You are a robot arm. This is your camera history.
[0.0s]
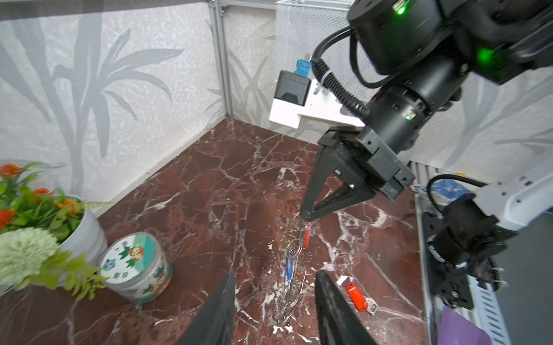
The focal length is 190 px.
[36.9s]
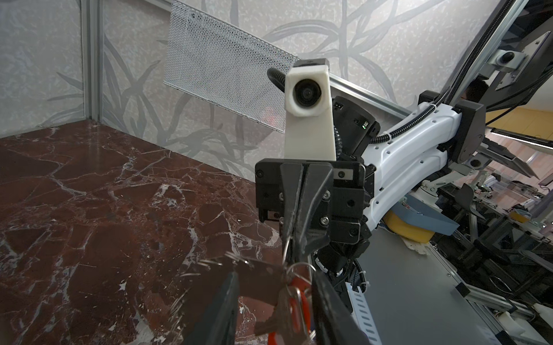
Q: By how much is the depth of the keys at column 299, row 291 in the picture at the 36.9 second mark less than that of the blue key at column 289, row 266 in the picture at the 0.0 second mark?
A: 0.295 m
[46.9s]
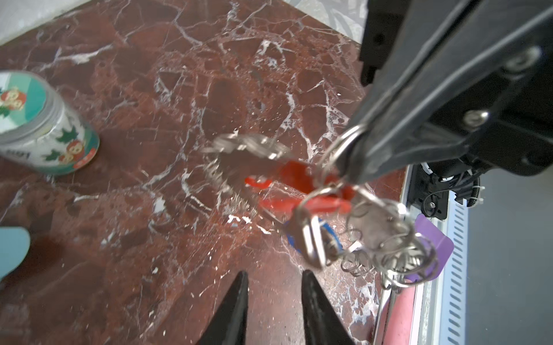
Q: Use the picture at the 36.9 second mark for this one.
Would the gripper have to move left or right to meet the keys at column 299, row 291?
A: right
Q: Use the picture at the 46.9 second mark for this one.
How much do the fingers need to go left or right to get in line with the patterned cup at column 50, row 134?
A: left 0.251 m
